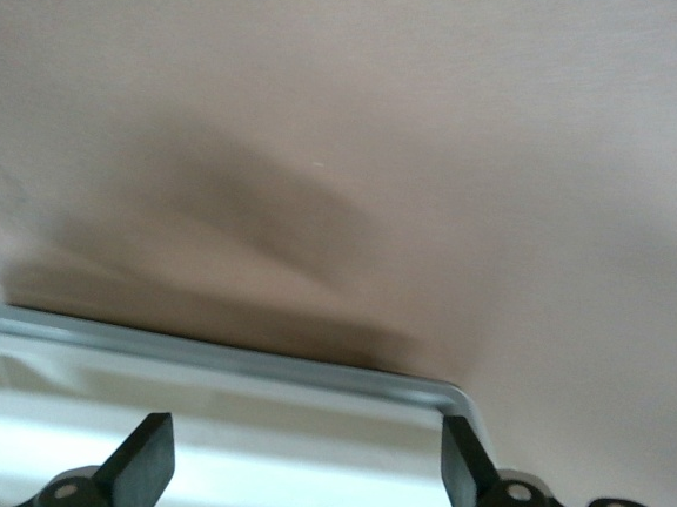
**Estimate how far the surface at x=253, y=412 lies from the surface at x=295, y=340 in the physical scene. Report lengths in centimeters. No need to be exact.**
About 5 cm.

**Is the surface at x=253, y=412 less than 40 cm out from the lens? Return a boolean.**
True

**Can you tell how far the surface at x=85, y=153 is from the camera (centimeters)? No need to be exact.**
I'd estimate 20 cm.

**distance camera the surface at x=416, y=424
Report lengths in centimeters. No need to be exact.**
It's 24 cm away.

